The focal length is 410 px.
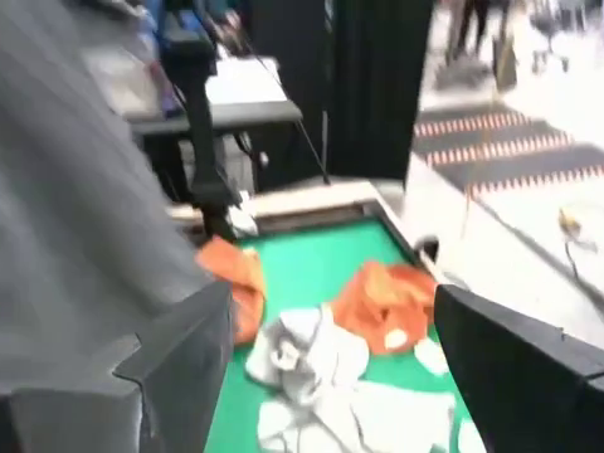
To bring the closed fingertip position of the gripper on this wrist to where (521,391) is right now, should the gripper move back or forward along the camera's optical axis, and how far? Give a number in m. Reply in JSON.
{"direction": "back", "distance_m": 0.037}

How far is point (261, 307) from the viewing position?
2.224ft

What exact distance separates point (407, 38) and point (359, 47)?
253mm

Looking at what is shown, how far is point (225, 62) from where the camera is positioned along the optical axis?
144.8 centimetres

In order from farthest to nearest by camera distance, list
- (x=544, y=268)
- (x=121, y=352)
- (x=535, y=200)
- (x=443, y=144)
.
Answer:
1. (x=443, y=144)
2. (x=535, y=200)
3. (x=544, y=268)
4. (x=121, y=352)

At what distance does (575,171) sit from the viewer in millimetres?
3012

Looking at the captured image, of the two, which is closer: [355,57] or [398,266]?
[398,266]

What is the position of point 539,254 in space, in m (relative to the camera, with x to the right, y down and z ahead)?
(1.290, 0.154, 2.217)

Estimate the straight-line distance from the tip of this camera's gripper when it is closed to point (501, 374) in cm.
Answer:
4.3

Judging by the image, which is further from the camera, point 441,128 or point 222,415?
point 441,128

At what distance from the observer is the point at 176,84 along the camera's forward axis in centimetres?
66.2

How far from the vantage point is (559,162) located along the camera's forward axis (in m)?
3.129

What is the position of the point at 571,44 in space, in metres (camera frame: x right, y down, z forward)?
(3.288, -2.217, 4.958)

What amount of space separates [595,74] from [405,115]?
4040 mm

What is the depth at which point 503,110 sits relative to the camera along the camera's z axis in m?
4.058

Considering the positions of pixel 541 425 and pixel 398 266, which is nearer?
pixel 541 425

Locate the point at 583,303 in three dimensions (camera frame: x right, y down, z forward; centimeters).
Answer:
(132.3, 36.4, 191.2)

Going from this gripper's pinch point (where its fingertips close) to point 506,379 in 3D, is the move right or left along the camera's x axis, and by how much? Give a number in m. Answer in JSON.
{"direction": "right", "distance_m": 0.029}

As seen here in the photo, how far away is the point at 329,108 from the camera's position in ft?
7.778

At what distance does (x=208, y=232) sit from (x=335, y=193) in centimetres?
33.6

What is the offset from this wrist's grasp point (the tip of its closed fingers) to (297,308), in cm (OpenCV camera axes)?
(-1.8, 12.6, 61.0)

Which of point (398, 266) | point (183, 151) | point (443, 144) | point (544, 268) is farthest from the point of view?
point (443, 144)

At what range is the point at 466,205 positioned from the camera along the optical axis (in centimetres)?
263.5

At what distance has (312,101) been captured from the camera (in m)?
2.348

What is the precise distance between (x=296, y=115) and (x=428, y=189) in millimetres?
1877

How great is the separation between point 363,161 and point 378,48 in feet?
2.135

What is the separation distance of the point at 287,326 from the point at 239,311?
119 millimetres
